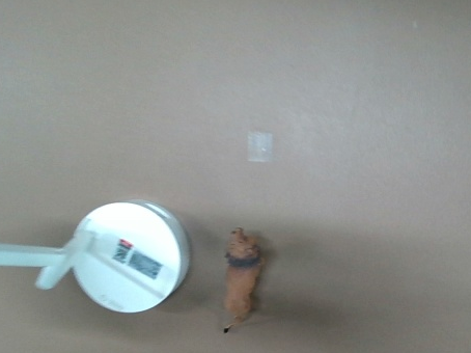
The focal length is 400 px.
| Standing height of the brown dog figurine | 7.6 centimetres. |
